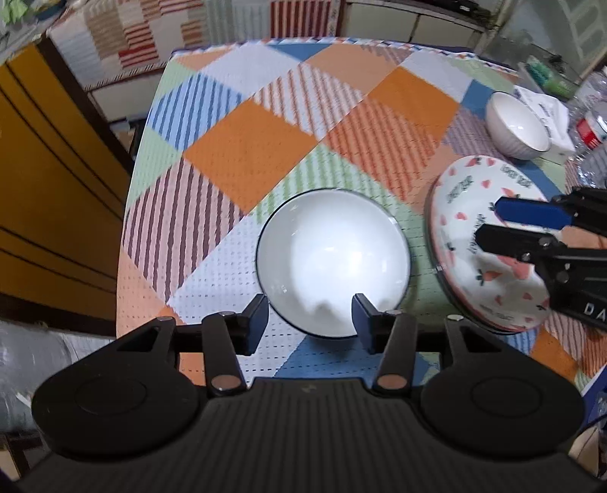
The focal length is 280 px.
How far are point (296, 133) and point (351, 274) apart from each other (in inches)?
7.66

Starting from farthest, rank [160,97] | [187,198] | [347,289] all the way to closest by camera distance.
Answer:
[160,97] > [187,198] > [347,289]

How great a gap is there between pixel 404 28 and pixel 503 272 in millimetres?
1253

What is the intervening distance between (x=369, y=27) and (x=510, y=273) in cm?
121.5

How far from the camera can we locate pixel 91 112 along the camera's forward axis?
1.170 ft

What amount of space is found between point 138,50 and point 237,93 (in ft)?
3.439

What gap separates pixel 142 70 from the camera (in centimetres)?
100.0

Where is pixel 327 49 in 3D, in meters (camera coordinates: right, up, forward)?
(0.036, 0.316, 0.413)

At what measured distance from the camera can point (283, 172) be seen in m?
0.306

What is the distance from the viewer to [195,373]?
21.8cm

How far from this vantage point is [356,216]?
8.63 inches

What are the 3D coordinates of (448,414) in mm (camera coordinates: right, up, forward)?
(30, -38, 45)

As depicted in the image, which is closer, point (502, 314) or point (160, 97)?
point (502, 314)

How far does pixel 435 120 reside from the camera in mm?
358

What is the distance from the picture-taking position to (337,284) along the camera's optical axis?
0.714 feet

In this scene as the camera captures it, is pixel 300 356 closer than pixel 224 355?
No

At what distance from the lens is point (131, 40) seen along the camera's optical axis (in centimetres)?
83.4

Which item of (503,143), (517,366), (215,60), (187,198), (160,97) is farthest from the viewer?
(215,60)

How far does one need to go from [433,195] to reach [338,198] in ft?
0.329

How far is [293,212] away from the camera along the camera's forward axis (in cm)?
21.7

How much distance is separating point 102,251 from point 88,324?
149mm

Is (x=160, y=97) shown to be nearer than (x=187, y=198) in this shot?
No

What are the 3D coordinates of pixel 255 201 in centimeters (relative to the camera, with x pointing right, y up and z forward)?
(-5.4, 3.2, 29.0)
